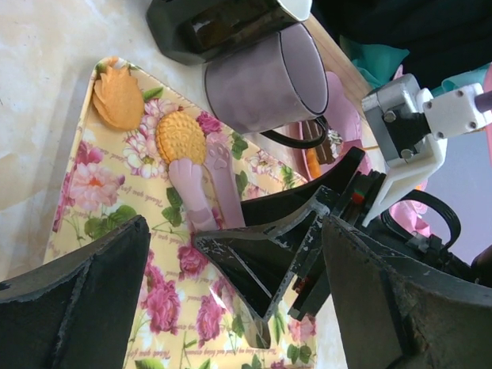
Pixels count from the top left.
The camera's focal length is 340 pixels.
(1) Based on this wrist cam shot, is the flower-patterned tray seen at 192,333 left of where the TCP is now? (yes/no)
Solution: yes
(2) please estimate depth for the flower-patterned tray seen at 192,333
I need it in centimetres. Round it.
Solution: roughly 25 cm
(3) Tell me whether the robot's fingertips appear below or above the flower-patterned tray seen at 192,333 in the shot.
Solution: above
